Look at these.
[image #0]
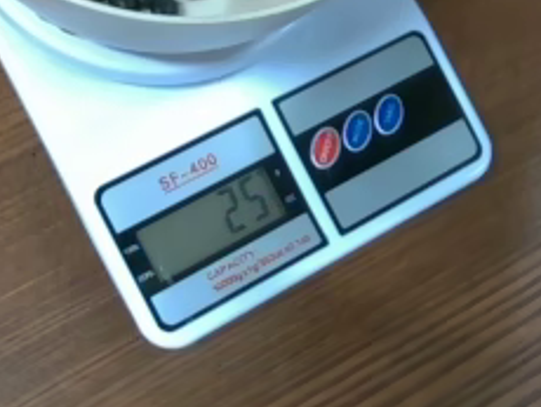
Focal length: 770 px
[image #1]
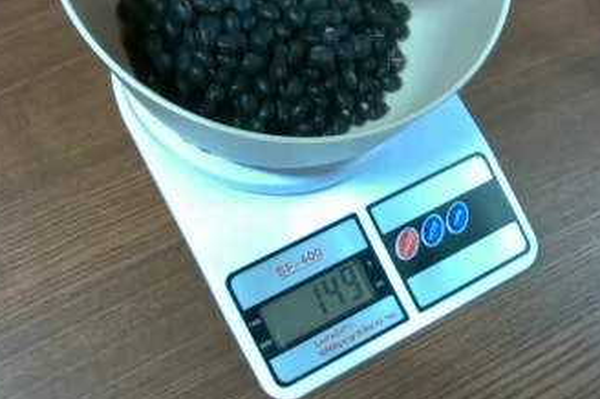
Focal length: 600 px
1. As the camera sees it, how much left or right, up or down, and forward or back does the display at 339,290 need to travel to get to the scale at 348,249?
right by 4 millimeters, then up by 18 millimeters, then forward by 2 millimeters
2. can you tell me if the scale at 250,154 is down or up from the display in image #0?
up
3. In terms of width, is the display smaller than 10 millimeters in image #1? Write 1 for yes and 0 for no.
0
